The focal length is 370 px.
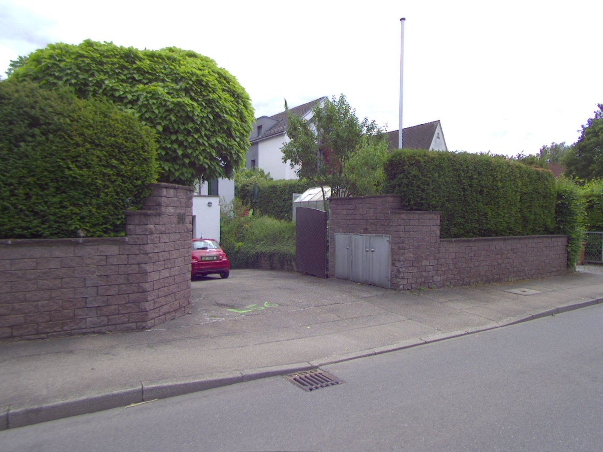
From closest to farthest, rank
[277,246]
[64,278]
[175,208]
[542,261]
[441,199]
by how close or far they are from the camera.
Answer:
1. [64,278]
2. [175,208]
3. [441,199]
4. [542,261]
5. [277,246]

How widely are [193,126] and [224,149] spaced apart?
3.62 ft

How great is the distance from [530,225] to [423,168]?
538 centimetres

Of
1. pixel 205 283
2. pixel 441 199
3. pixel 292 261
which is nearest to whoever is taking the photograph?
pixel 205 283

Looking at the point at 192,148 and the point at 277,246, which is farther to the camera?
the point at 277,246

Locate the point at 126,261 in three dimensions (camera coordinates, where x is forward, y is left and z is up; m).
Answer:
(4.87, 2.36, -0.46)

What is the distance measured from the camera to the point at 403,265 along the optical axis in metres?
8.58

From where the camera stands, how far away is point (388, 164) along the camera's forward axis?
362 inches

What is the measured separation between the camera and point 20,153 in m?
4.38

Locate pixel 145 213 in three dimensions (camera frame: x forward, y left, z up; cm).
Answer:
(502, 216, 17)

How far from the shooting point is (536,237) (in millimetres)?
11557

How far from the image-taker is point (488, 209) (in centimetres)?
1037

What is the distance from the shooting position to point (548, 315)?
6827mm

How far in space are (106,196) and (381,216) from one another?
5.97 metres

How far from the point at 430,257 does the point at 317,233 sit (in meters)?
3.32

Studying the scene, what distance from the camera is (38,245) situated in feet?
14.4

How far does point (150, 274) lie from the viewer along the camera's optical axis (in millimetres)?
5169

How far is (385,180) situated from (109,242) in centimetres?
652

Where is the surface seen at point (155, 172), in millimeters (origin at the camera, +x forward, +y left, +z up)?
(5198, 2082, 729)

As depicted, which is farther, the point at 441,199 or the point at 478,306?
the point at 441,199

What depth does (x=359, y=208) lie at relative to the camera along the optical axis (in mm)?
9491

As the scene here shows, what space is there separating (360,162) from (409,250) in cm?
260

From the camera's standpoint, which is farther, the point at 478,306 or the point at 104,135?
the point at 478,306
